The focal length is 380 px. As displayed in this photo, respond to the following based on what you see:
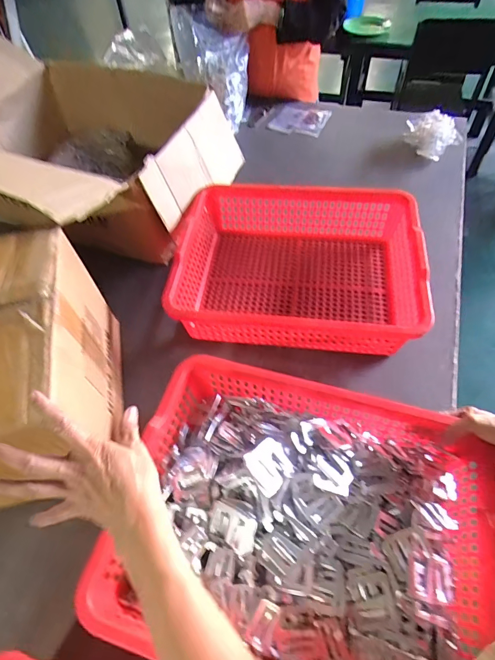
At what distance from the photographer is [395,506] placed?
1.814 ft

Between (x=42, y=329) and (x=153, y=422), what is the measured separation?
0.211m

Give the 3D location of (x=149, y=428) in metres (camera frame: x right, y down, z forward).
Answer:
(-0.149, 0.150, 0.580)

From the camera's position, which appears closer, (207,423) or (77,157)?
(207,423)

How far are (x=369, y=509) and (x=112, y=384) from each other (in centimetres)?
46.0

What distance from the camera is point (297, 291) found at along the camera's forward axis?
33.57 inches

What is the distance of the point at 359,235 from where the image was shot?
92.0cm

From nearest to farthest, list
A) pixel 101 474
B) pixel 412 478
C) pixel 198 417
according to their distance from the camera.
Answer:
pixel 101 474 < pixel 412 478 < pixel 198 417

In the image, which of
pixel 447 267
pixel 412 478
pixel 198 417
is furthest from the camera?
pixel 447 267

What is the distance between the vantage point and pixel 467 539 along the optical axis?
0.504 meters

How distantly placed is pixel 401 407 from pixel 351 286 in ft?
1.164

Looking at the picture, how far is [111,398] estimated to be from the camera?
25.49 inches

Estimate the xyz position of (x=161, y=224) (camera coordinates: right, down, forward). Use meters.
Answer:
(-0.182, -0.223, 0.806)

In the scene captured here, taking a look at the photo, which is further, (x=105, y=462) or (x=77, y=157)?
(x=77, y=157)

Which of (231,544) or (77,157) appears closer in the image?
(231,544)

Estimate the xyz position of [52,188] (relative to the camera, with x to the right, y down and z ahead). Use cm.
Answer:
(-33.3, -24.3, 65.0)

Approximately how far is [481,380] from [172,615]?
170.7 centimetres

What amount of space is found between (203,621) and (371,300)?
0.680m

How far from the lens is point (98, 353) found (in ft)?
2.066

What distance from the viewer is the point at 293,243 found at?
921mm

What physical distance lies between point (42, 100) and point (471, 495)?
1.331 m

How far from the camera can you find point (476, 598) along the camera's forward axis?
1.491ft

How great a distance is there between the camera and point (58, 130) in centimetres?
113.3
